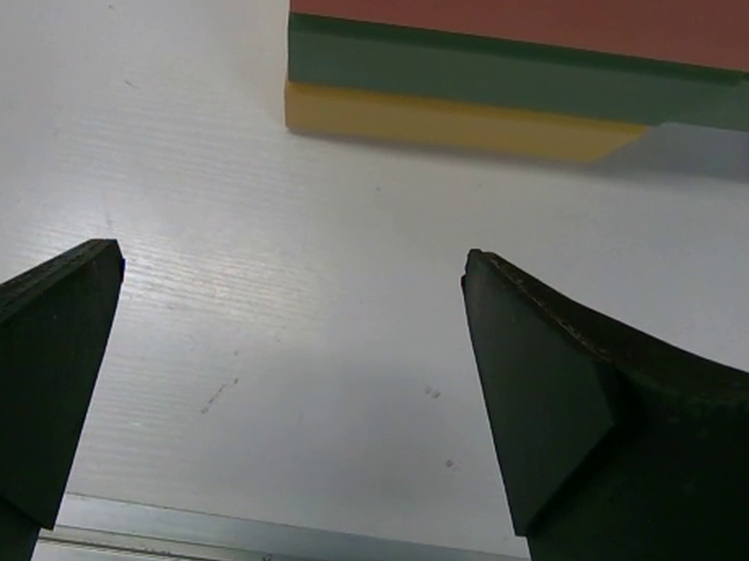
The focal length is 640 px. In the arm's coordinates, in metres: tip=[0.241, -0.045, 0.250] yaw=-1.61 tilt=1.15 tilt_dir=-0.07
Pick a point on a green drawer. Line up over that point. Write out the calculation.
Green drawer: pixel (334, 52)
Going straight down, the gripper lands at: (275, 321)
Error right in the image ≈ 0.022 m
Error up in the image ≈ 0.108 m
Image right, in the arm's axes = (cos(yaw), sin(yaw)) = (cos(-1.61), sin(-1.61)) = (-0.039, -0.999)
Image up, in the arm's axes = (-sin(yaw), cos(yaw)) = (0.999, -0.039)
Move = error right × image right + error up × image up = 0.022 × (-0.039, -0.999) + 0.108 × (0.999, -0.039) = (0.107, -0.026) m
Target = tip + move = (0.241, -0.045) + (0.107, -0.026) = (0.348, -0.071) m
Distance to move = √(0.107² + (-0.026)²) = 0.110 m
Already lined up (within 0.02 m)? 0.110 ≥ 0.02, so no
